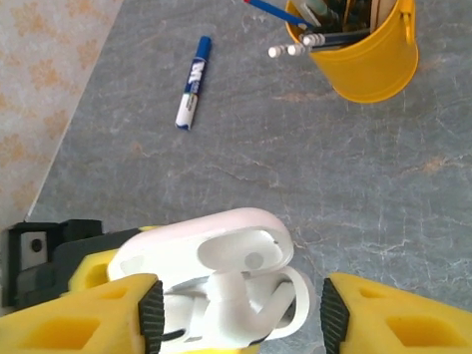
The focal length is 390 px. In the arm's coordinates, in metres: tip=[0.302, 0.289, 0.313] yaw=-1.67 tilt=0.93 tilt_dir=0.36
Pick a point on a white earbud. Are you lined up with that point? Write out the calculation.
White earbud: pixel (233, 325)
Where the gripper would land if lowered straight down: (304, 288)
Error right in the picture ~ -0.016 m
Error up in the picture ~ -0.010 m
Picture right, in the arm's axes = (cos(yaw), sin(yaw)) = (cos(-1.67), sin(-1.67)) = (-0.099, -0.995)
Picture up, in the arm's axes = (-sin(yaw), cos(yaw)) = (0.995, -0.099)
Move = error right * picture right + error up * picture up = -0.016 * (-0.099, -0.995) + (-0.010) * (0.995, -0.099) = (-0.008, 0.017) m
Target = tip + move = (0.302, 0.289) + (-0.008, 0.017) = (0.294, 0.306) m
Length of the move = sqrt((-0.008)**2 + 0.017**2) = 0.019 m
Lined up (within 0.02 m)? 0.019 < 0.02, so yes
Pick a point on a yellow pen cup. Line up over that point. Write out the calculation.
Yellow pen cup: pixel (368, 71)
Where the gripper would land if lowered straight down: (304, 288)
Error right in the picture ~ -0.006 m, after correcting for the viewing angle (in raw pixels, the point is right of the landing spot)
Error up in the picture ~ 0.175 m
Picture right, in the arm's axes = (cos(yaw), sin(yaw)) = (cos(-1.67), sin(-1.67)) = (-0.099, -0.995)
Picture up, in the arm's axes = (-sin(yaw), cos(yaw)) = (0.995, -0.099)
Move = error right * picture right + error up * picture up = -0.006 * (-0.099, -0.995) + 0.175 * (0.995, -0.099) = (0.175, -0.011) m
Target = tip + move = (0.302, 0.289) + (0.175, -0.011) = (0.477, 0.278) m
Length of the move = sqrt(0.175**2 + (-0.011)**2) = 0.175 m
Lined up before moving (within 0.02 m)? 0.175 >= 0.02, so no
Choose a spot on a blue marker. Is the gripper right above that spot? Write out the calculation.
Blue marker: pixel (195, 77)
Where the gripper would land if lowered straight down: (304, 288)
Error right in the picture ~ -0.230 m
Error up in the picture ~ 0.255 m
Picture right, in the arm's axes = (cos(yaw), sin(yaw)) = (cos(-1.67), sin(-1.67)) = (-0.099, -0.995)
Picture up, in the arm's axes = (-sin(yaw), cos(yaw)) = (0.995, -0.099)
Move = error right * picture right + error up * picture up = -0.230 * (-0.099, -0.995) + 0.255 * (0.995, -0.099) = (0.276, 0.204) m
Target = tip + move = (0.302, 0.289) + (0.276, 0.204) = (0.578, 0.493) m
Length of the move = sqrt(0.276**2 + 0.204**2) = 0.343 m
Lined up (within 0.02 m)? 0.343 >= 0.02, so no
